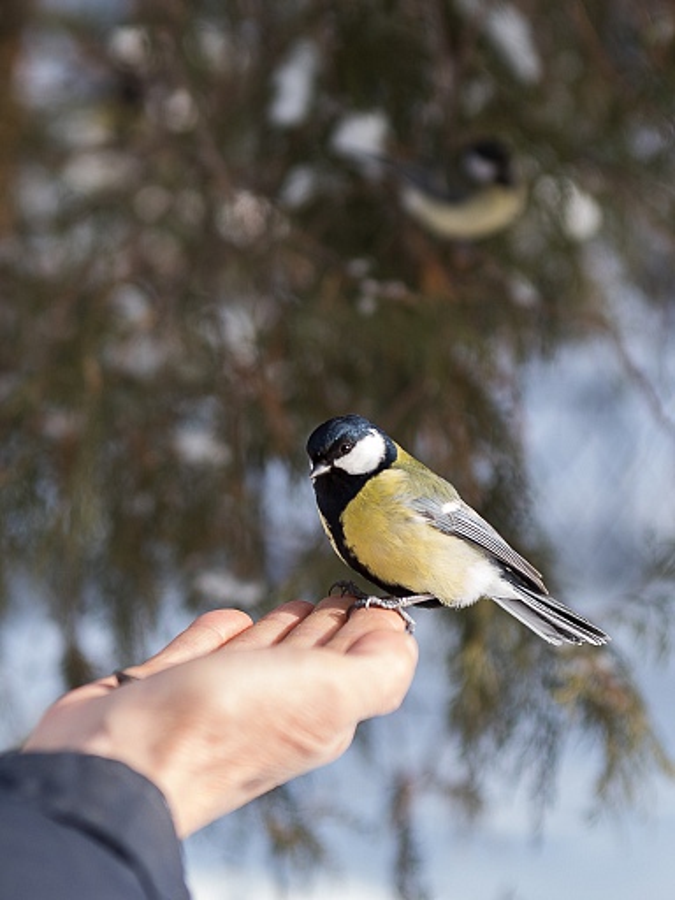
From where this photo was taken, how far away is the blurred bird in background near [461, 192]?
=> 41.6 inches
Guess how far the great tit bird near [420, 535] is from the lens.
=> 30.0 inches
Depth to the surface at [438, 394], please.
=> 39.1 inches
